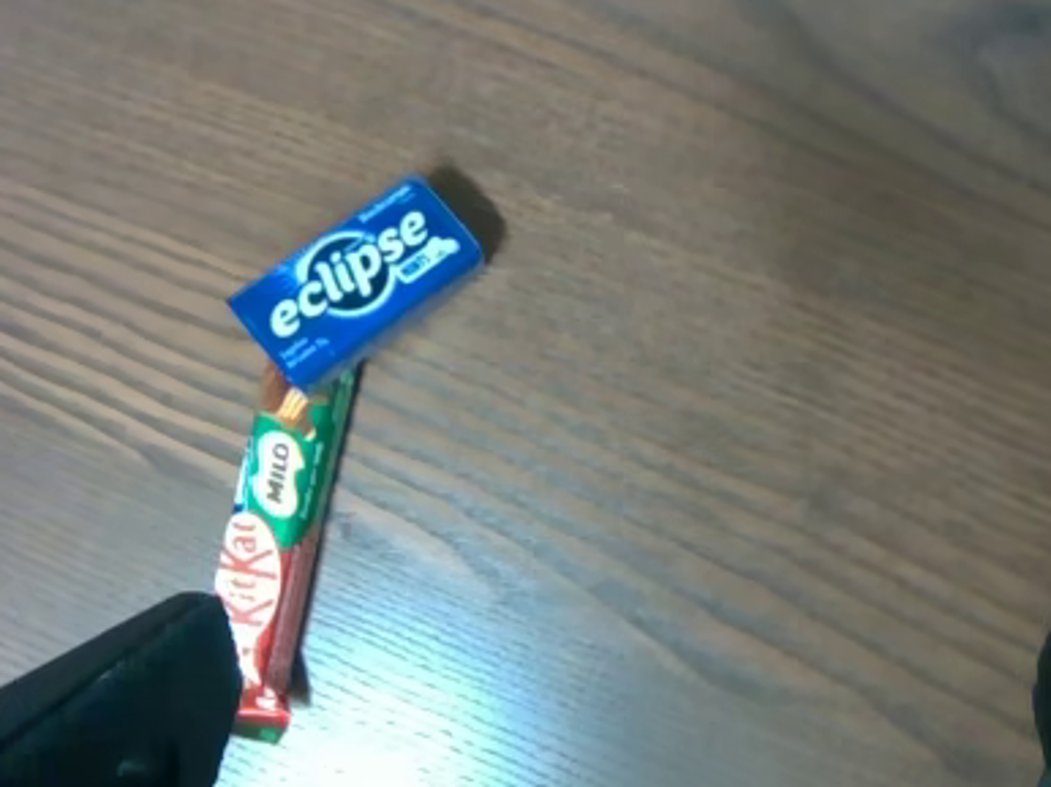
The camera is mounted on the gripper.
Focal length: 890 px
Pushing the green-and-red KitKat Milo bar rightward: does that bring it nearer the image centre?
Yes.

Pushing a blind up over this picture from the bottom, which disappears first: the green-and-red KitKat Milo bar or the blue packet at 336,298?
The green-and-red KitKat Milo bar.

